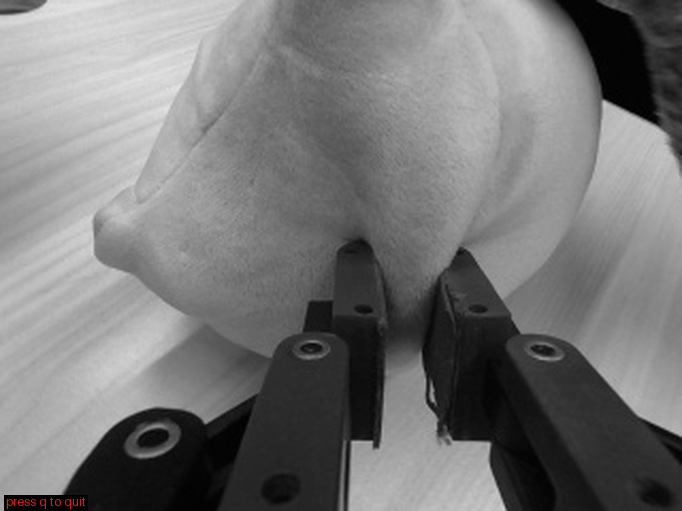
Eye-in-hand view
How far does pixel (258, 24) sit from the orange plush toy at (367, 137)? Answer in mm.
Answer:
37mm
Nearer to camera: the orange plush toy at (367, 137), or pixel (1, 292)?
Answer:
The orange plush toy at (367, 137)
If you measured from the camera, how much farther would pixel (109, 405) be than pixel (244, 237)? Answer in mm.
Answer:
43mm
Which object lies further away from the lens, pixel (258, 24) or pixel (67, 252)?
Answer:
Pixel (67, 252)
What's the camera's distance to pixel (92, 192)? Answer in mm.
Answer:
201mm
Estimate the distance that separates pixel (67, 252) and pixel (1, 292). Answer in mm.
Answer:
25mm
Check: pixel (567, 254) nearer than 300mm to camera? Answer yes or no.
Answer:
Yes
